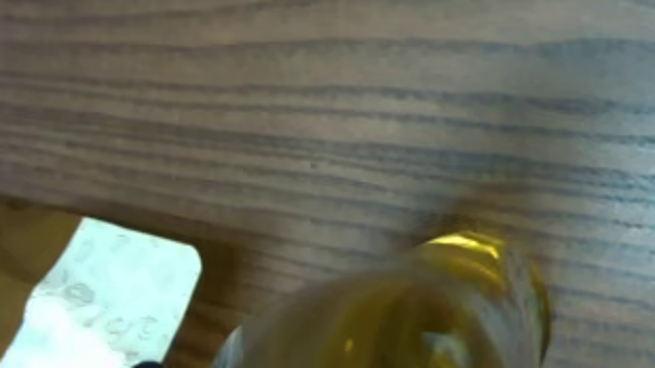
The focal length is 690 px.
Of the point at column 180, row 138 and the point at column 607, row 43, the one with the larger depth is the point at column 180, row 138.
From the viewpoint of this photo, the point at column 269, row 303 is 21.7 centimetres away.
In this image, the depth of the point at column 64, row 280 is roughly 18.6 centimetres.
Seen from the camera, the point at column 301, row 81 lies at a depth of 21.7 centimetres.
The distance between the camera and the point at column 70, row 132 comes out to 24.3 centimetres.
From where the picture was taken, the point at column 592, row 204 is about 18.6 centimetres away.
